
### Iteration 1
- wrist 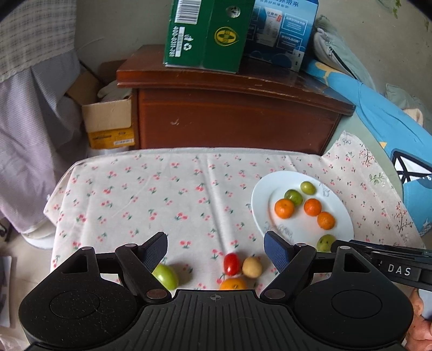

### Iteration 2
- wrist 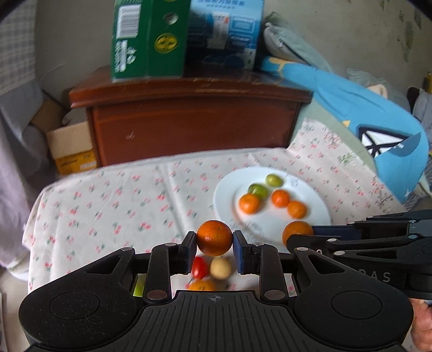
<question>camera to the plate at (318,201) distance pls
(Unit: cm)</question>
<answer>34.4 cm</answer>
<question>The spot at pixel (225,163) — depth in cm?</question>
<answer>41.5 cm</answer>
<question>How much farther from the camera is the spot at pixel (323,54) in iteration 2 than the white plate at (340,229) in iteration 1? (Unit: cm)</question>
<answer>42.5 cm</answer>
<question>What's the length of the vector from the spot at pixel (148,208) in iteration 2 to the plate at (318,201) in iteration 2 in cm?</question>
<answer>30.0 cm</answer>
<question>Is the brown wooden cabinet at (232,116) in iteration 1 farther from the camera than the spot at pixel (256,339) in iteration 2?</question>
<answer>yes</answer>
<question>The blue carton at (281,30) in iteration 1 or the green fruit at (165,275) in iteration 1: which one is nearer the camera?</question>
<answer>the green fruit</answer>
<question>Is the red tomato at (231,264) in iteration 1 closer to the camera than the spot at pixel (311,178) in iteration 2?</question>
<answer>yes</answer>
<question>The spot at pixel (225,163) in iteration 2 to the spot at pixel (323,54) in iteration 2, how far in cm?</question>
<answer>86.2 cm</answer>
